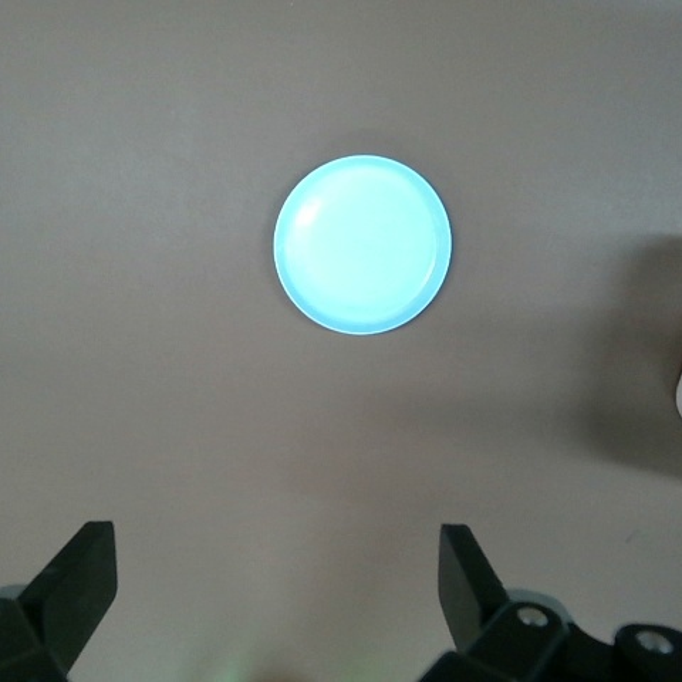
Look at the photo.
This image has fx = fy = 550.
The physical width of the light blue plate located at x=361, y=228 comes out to 185 millimeters.
